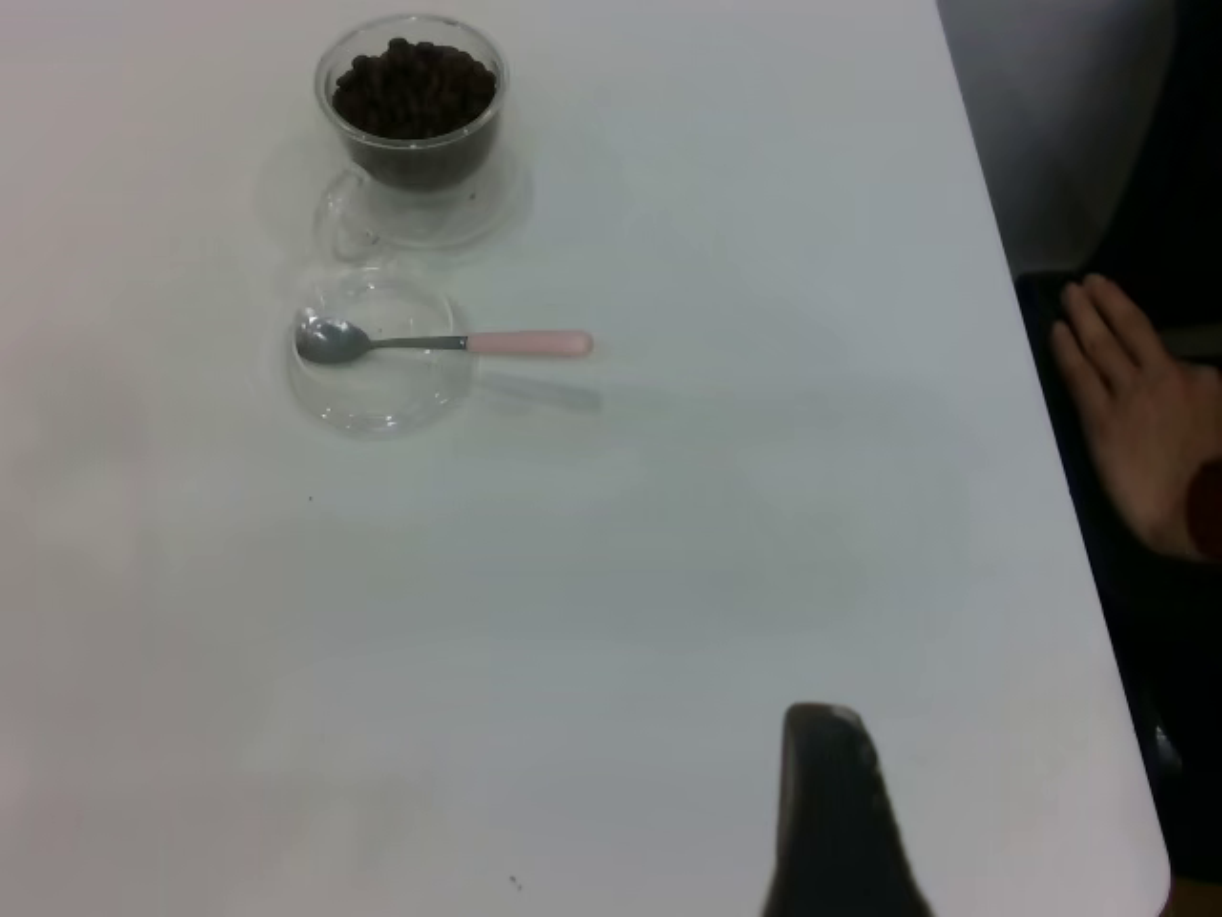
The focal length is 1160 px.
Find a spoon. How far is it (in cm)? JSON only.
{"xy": [325, 339], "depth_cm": 54.1}
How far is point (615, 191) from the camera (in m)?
0.60
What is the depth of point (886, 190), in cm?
60.4
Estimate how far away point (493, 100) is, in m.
0.55
